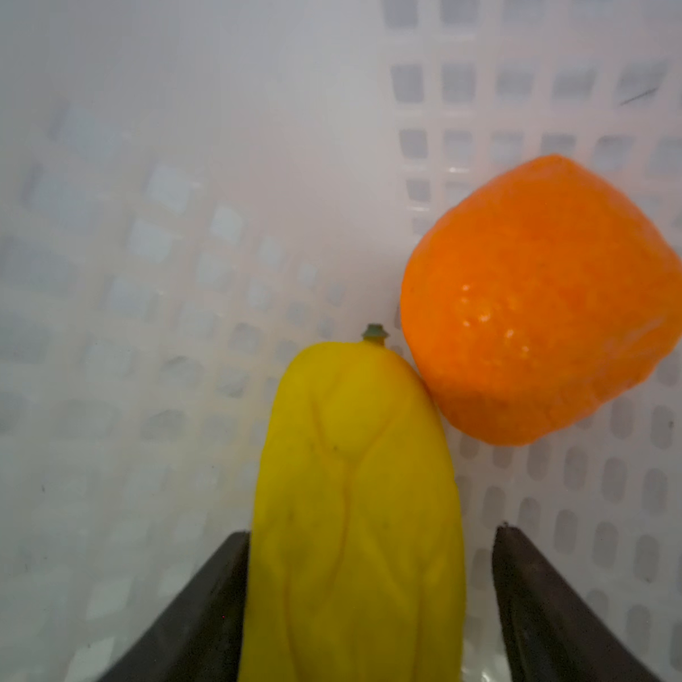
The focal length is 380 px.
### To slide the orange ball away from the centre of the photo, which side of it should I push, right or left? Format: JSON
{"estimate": "left"}

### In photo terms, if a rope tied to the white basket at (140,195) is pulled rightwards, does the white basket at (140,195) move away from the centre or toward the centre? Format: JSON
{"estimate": "toward the centre"}

